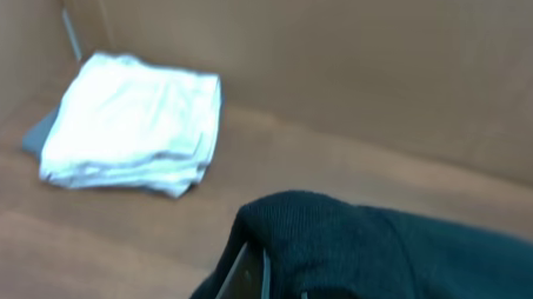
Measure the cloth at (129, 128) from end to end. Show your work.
Real size ≈ 27.6 cm
Edge pixels: (57, 113), (213, 146)
Size in pixels = √((213 - 57)² + (146 - 113)²) = 159 px
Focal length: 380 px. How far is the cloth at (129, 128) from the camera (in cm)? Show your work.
Depth = focal length · real size / size in pixels = 380 · 27.6 / 159 = 66.0 cm
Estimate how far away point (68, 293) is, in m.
0.550
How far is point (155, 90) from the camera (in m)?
0.734
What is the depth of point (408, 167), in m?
0.830
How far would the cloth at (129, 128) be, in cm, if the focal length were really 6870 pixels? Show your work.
Depth = focal length · real size / size in pixels = 6870 · 27.6 / 159 = 1192.5 cm
